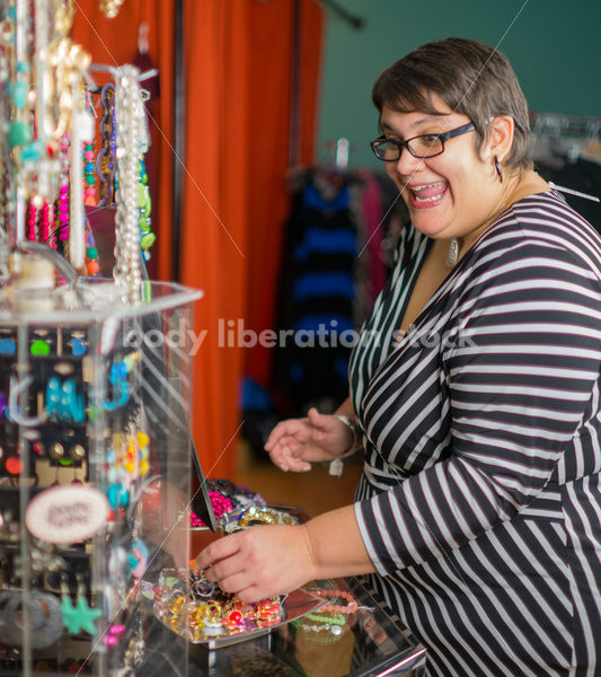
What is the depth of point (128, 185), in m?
0.74
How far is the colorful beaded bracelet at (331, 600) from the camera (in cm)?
91.8
